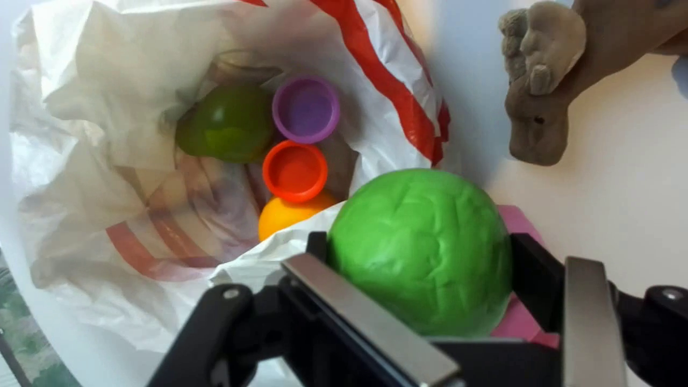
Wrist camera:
[request] Distance, the round green ball located at column 420, row 214 to the purple cup located at column 306, row 110?
[reply] 185 mm
[request] What distance separates the open bag located at column 107, row 178 from the camera?
[reply] 306 mm
[request] what's the real distance pixel column 174, row 323 to the open bag located at column 107, row 178
[reply] 131 mm
[request] Which is nearer in depth, the red-orange cup located at column 294, row 172 or the round green ball located at column 420, row 214?
[reply] the round green ball
[request] Is pixel column 614, row 255 out past 170 mm from the camera?
[reply] yes
[request] For my depth test, please say which of pixel column 256, row 253 and pixel column 353, row 264 is the farther object.
[reply] pixel column 256, row 253
[request] Compared with the purple cup located at column 306, row 110, is pixel column 504, row 143 closer to the camera?
[reply] no
[request] What's the camera's distance to pixel column 121, row 176?
[reply] 320 mm
